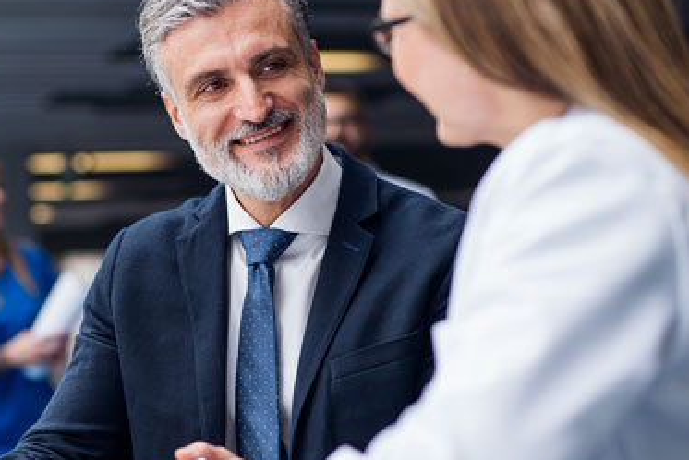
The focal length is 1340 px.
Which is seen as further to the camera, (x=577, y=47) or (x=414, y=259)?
(x=414, y=259)

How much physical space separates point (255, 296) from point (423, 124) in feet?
39.2

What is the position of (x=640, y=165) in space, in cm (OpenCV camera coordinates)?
(26, -6, 117)

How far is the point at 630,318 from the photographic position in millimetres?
1109

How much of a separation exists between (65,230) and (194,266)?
1672cm

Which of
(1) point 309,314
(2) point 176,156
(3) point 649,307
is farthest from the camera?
(2) point 176,156

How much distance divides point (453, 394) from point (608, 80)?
14.0 inches

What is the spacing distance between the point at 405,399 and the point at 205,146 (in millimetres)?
518

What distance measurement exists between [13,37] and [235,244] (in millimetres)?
6765

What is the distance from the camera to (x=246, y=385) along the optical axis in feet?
6.70

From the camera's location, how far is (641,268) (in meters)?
1.12

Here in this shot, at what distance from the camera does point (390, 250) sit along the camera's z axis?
2.07 metres

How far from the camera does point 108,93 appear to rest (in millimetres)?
10956

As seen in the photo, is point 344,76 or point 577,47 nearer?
point 577,47

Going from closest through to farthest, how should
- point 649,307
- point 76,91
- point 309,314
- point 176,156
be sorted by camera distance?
point 649,307 → point 309,314 → point 76,91 → point 176,156

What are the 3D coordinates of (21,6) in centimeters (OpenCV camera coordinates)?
(-188, -130, 776)

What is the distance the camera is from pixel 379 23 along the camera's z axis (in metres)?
1.40

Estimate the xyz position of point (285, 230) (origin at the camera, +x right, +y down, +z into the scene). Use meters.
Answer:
(-0.09, 0.00, 2.12)

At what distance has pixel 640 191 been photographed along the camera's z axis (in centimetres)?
115

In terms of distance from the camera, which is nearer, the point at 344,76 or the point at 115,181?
the point at 344,76

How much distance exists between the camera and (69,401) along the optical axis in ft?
6.93

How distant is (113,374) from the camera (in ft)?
7.04

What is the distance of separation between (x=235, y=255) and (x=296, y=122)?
0.24 meters
